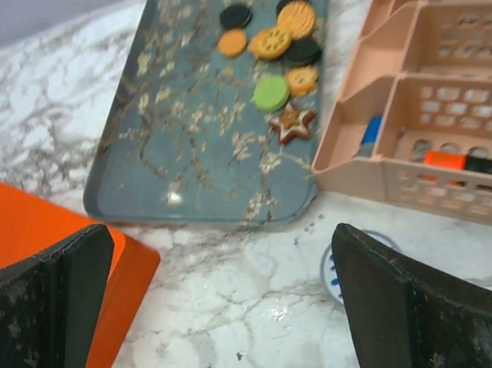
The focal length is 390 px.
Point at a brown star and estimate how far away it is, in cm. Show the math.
Location: (293, 121)
Opposite edges: (271, 119), (309, 129)
Apparent size = √((309 - 271)² + (129 - 119)²) = 39 px
Physical size ≈ 4.4 cm
Distance = focal length × physical size / apparent size = 390 × 4.4 / 39 = 44.0 cm
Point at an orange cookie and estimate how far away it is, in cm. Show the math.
Location: (233, 42)
Opposite edges: (222, 53), (244, 32)
Apparent size = √((244 - 222)² + (53 - 32)²) = 30 px
Physical size ≈ 4.2 cm
Distance = focal length × physical size / apparent size = 390 × 4.2 / 30 = 54.6 cm
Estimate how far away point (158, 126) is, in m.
0.53
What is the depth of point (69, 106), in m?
0.64
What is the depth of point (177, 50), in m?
0.58
